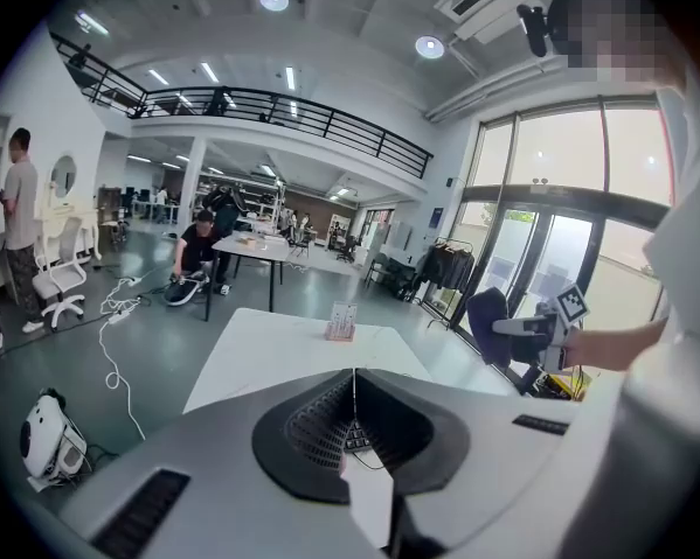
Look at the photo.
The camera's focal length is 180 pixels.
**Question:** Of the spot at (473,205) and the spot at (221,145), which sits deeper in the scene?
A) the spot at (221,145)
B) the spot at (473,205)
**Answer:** A) the spot at (221,145)

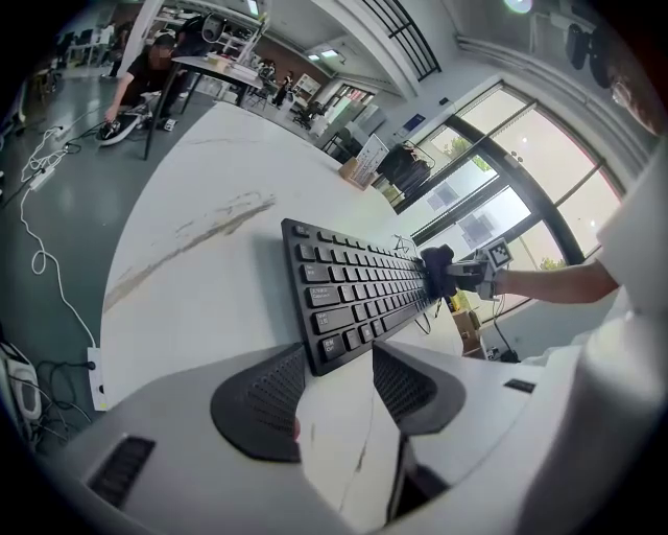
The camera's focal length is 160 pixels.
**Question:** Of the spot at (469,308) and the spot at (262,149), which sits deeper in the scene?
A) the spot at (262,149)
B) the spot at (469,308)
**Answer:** B) the spot at (469,308)

